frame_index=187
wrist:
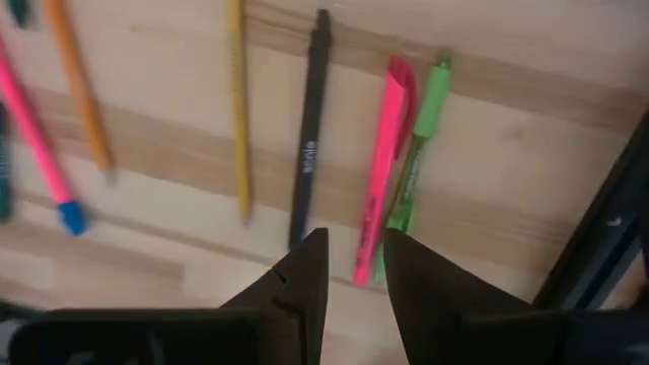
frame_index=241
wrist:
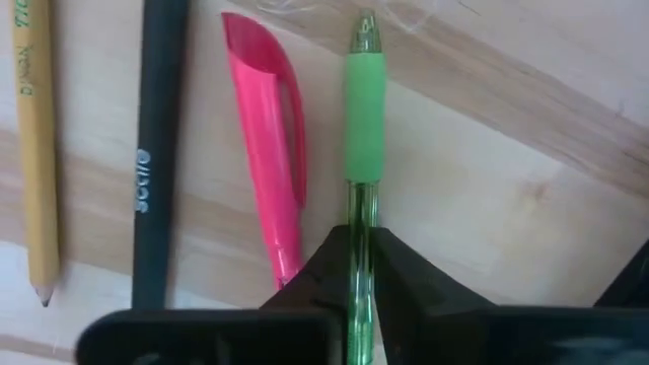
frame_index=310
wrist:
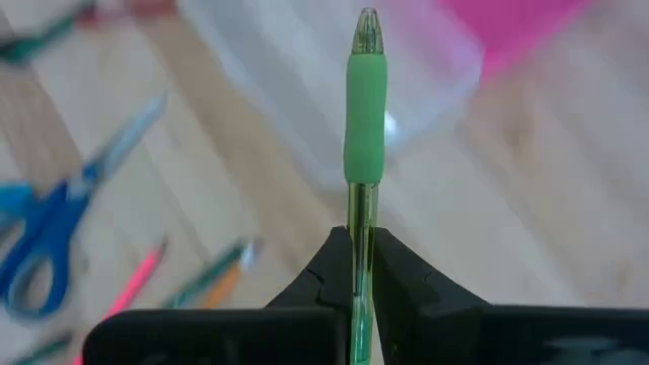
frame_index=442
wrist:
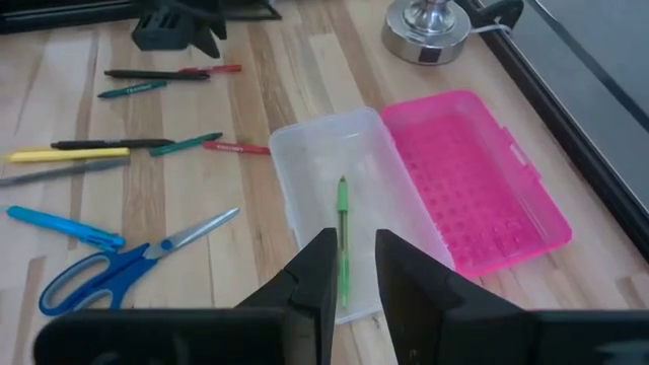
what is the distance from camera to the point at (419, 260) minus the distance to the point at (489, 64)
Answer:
-41.0 cm
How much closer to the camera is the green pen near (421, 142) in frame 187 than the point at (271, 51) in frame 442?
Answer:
31.2 cm
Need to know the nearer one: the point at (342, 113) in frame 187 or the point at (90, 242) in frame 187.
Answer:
the point at (342, 113) in frame 187
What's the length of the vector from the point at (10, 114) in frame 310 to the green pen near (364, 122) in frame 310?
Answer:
31.3 cm
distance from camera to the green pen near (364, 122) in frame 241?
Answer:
8.9 cm
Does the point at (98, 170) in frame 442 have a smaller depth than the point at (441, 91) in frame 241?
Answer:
no
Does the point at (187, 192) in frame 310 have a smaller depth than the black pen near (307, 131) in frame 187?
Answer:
no
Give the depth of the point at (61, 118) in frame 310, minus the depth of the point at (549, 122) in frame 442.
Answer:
-17.5 cm
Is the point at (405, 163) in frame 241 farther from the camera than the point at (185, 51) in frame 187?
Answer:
no
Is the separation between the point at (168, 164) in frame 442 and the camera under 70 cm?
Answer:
yes
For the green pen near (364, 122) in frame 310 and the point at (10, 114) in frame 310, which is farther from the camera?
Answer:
the point at (10, 114) in frame 310
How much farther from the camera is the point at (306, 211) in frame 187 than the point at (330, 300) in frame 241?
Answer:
14.0 cm
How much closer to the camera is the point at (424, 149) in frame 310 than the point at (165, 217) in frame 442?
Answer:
11.6 cm
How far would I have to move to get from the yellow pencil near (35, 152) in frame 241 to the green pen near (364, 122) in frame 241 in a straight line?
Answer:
9.0 cm
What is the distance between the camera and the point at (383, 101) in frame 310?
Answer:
9.2 cm
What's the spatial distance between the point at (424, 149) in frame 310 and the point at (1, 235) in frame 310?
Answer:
31.5 cm
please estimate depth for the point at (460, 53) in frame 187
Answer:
16.2 cm
